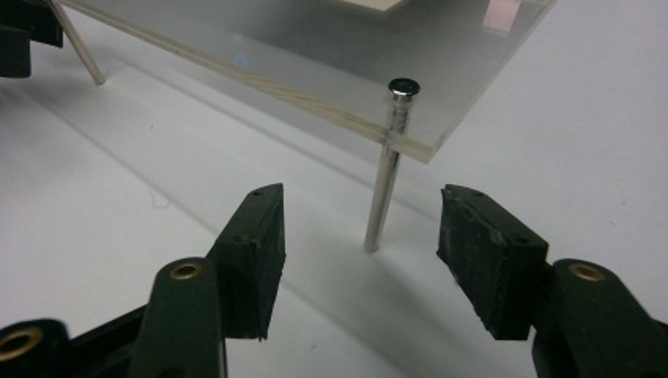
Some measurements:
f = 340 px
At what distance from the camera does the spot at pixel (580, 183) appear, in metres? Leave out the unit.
0.14
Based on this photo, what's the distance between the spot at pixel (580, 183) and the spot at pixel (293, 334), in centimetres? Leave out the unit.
13
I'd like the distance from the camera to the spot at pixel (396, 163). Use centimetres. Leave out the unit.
10
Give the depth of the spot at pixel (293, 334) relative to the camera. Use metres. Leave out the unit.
0.12
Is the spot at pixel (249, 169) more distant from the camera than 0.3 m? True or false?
False
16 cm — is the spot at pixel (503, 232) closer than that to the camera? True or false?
True
